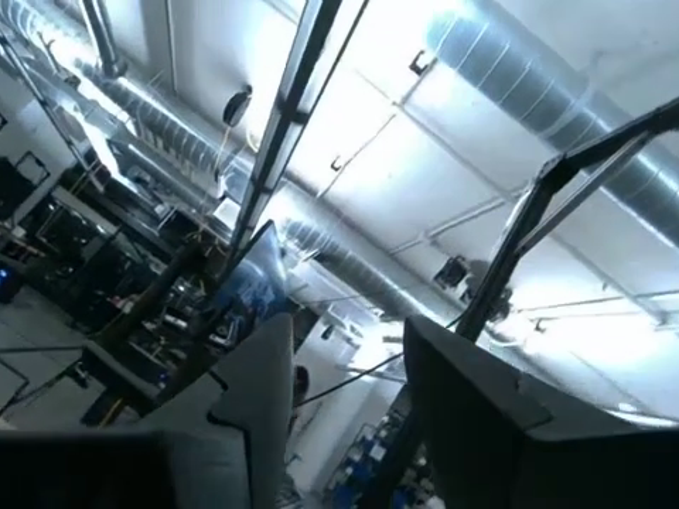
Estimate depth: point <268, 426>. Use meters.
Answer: 0.07
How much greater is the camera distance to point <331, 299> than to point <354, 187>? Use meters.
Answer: 1.36
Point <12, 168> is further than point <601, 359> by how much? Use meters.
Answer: 0.51
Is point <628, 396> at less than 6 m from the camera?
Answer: Yes.
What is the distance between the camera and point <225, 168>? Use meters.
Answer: 3.41
